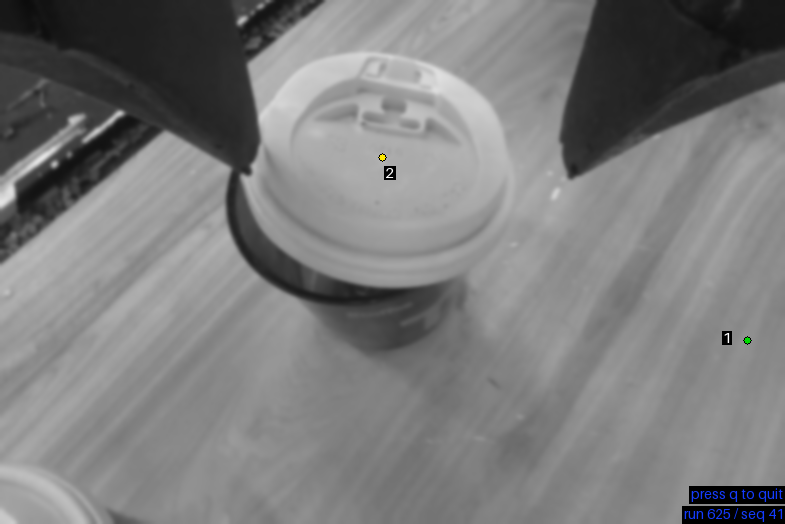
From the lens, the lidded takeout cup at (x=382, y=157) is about 0.16 m away.
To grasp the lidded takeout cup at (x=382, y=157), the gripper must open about 0.08 m.
